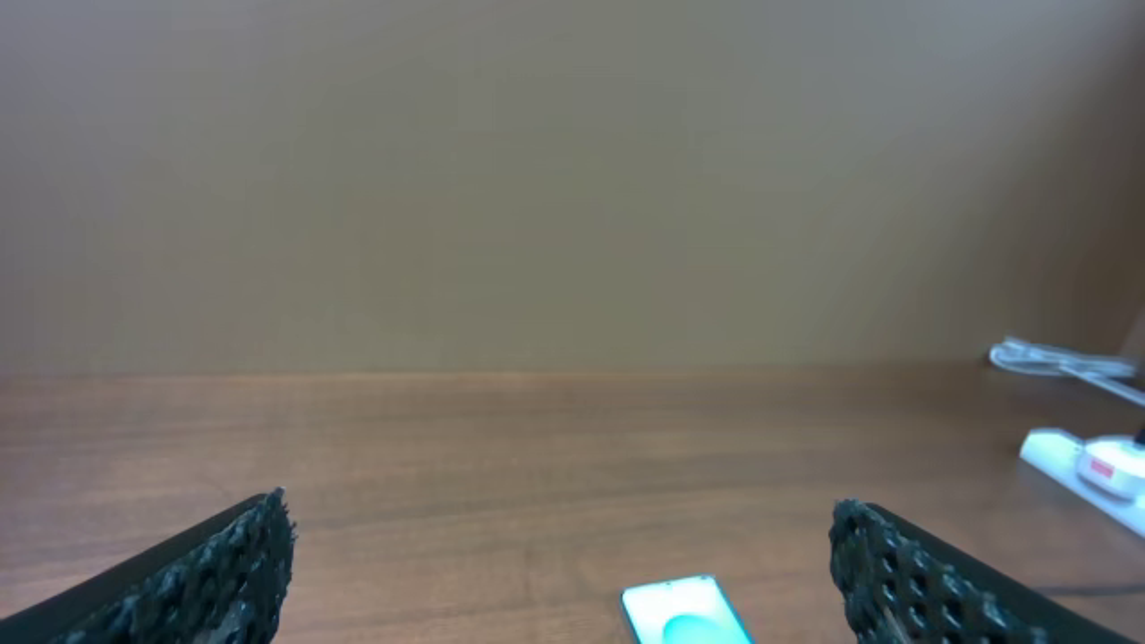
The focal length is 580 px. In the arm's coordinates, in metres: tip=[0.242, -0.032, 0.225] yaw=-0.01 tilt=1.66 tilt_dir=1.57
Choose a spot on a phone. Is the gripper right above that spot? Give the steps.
Phone: pixel (677, 609)
Where the gripper would land: below the picture
Offset right in the picture ≈ 0.087 m
Offset up in the picture ≈ 0.203 m
Picture right, in the arm's axes = (cos(yaw), sin(yaw)) = (cos(-0.01), sin(-0.01)) = (1.000, -0.010)
Picture up, in the arm's axes = (-sin(yaw), cos(yaw)) = (0.010, 1.000)
Move = offset right × picture right + offset up × picture up = 0.087 × (1.000, -0.010) + 0.203 × (0.010, 1.000) = (0.089, 0.202) m
New position = tip + move = (0.242, -0.032) + (0.089, 0.202) = (0.331, 0.170) m
Distance to move = √(0.089² + 0.202²) = 0.221 m
Lined up (within 0.02 m)? 0.221 ≥ 0.02, so no
